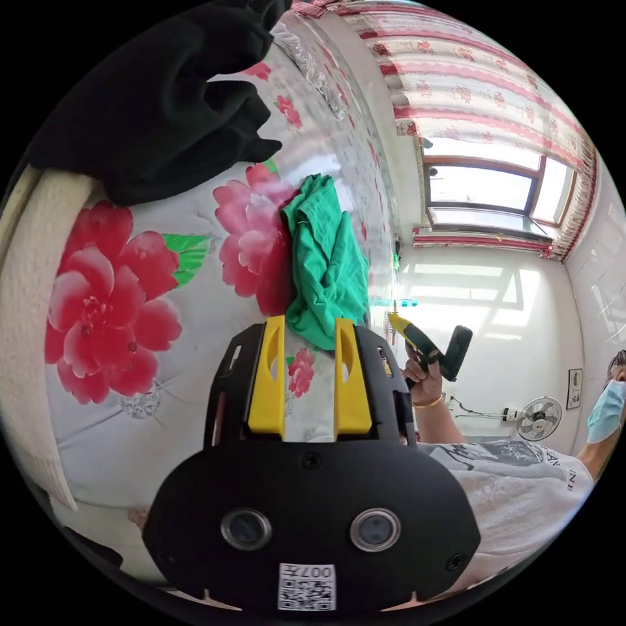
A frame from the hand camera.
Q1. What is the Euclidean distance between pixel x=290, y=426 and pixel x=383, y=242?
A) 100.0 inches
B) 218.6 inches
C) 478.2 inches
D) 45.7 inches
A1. D)

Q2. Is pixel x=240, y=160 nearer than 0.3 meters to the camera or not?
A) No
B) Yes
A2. B)

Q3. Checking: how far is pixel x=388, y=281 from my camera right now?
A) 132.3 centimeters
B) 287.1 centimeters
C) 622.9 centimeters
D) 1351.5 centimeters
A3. A)

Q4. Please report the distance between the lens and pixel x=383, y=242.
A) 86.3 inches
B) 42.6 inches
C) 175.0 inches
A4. B)

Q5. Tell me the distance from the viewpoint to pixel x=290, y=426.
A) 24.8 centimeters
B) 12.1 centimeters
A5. A)

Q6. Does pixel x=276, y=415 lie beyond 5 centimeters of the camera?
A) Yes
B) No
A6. A)

